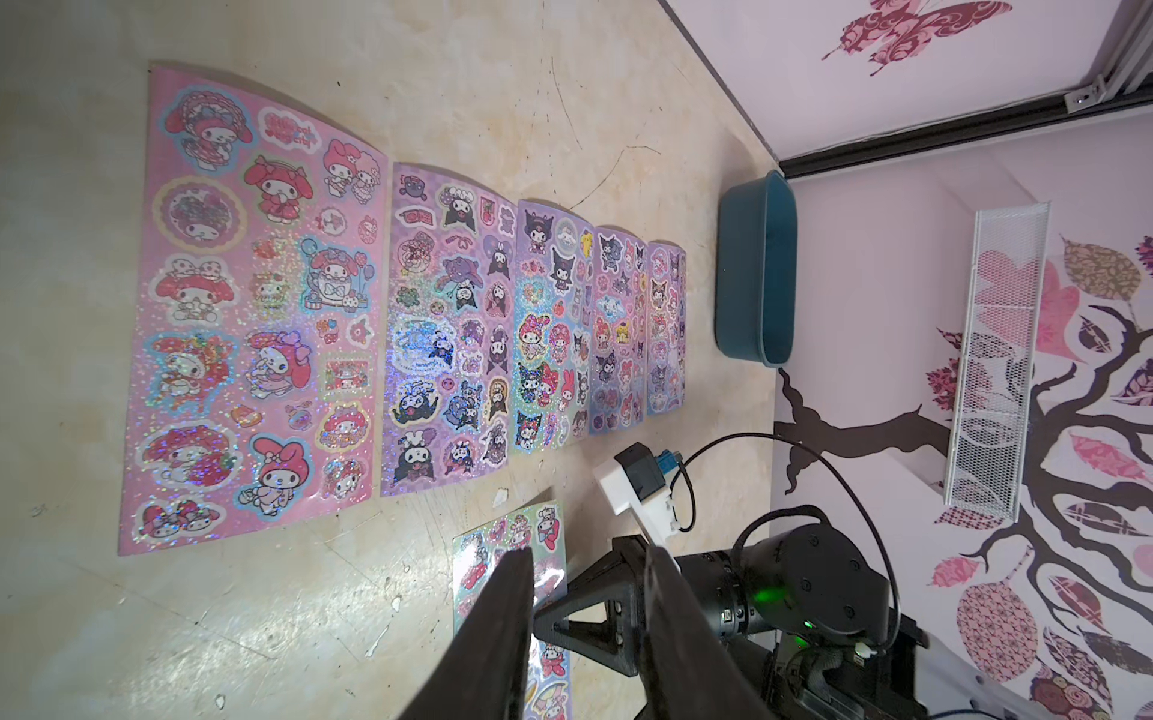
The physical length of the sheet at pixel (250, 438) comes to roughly 168 mm.
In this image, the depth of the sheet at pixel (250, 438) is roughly 168 mm.
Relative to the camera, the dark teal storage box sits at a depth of 496 mm.
